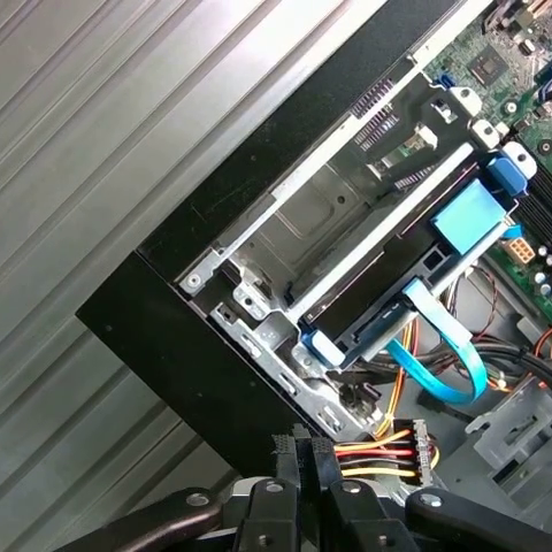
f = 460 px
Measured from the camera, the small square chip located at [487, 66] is 0.322 m away.
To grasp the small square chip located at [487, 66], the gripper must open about 0.023 m.
